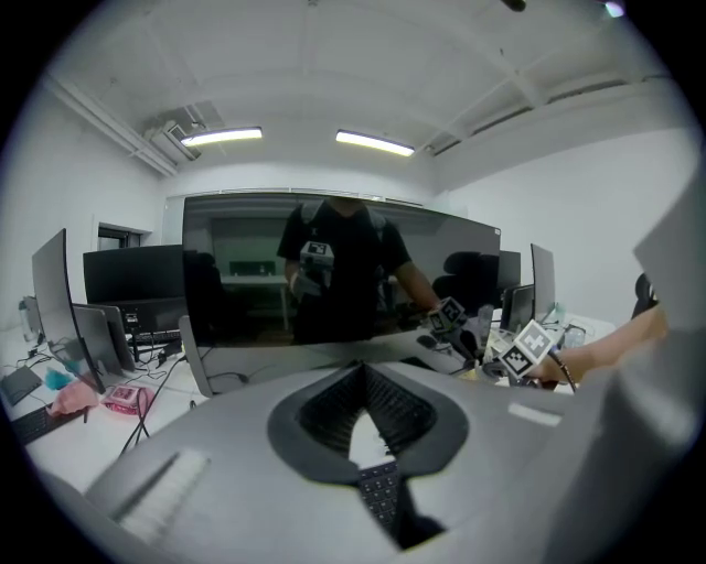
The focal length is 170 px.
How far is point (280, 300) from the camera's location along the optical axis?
0.218 m

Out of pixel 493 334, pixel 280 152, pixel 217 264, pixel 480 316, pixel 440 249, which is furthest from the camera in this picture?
pixel 280 152

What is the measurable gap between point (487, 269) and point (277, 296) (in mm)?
438

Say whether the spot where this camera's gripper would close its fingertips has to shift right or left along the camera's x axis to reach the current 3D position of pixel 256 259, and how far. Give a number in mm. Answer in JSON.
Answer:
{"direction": "left", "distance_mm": 138}

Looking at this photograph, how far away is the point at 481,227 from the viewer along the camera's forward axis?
306 millimetres

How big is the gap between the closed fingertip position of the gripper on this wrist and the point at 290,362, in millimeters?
186

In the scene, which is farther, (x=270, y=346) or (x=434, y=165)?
(x=434, y=165)

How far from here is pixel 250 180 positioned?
220.4cm

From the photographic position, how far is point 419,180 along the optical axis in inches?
119.47

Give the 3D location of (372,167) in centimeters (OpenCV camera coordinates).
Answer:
(31.5, -206.6, 273.6)

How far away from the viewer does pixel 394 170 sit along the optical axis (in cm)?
285.6

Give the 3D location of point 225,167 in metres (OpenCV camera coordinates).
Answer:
(-2.165, -1.861, 2.039)

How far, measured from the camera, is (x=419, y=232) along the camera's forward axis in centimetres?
26.7

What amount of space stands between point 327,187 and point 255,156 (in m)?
1.364

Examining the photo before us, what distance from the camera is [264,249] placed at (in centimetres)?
20.1

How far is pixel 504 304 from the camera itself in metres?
0.656

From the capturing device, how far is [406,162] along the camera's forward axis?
290.1 cm

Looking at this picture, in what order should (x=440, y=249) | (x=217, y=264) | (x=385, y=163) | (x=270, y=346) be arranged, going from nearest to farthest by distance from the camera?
1. (x=217, y=264)
2. (x=270, y=346)
3. (x=440, y=249)
4. (x=385, y=163)

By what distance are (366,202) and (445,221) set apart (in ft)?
0.515

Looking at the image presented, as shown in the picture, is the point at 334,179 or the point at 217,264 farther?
the point at 334,179

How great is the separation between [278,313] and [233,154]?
3.438 meters

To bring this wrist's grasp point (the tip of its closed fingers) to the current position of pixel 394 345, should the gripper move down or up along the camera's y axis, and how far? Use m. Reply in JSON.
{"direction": "down", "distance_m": 0.069}

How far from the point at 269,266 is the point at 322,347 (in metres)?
0.148

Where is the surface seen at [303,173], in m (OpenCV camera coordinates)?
(-0.855, -1.763, 2.429)

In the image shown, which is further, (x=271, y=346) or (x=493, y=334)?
(x=493, y=334)

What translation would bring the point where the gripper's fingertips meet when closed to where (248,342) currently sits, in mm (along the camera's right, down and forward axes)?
(-165, 40, 102)

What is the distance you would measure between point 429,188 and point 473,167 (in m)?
1.042
